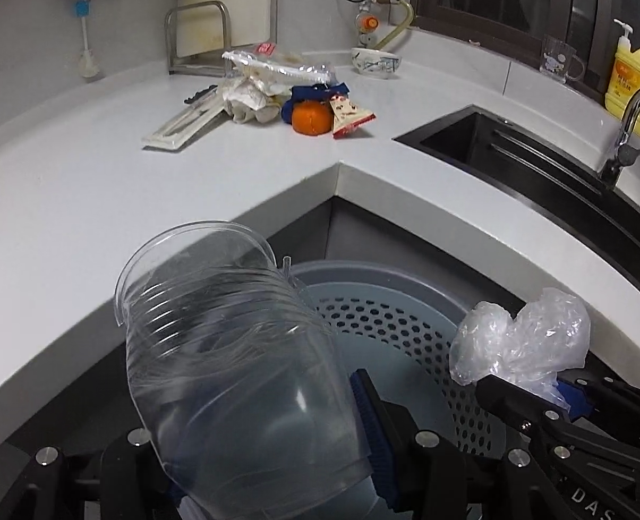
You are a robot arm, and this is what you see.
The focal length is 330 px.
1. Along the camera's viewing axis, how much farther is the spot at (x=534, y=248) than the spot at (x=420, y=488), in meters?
Around 0.158 meters.
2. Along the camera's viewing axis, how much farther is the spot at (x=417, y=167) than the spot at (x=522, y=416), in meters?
Around 0.182 meters.
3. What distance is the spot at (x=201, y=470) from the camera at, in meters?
Around 0.073 meters.
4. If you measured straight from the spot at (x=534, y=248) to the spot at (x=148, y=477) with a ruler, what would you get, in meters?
Around 0.279 meters.
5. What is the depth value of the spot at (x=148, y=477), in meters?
Around 0.062 meters.
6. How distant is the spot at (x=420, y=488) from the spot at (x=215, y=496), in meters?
Around 0.058 meters.
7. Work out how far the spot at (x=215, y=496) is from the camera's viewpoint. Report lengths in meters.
Around 0.072 meters.
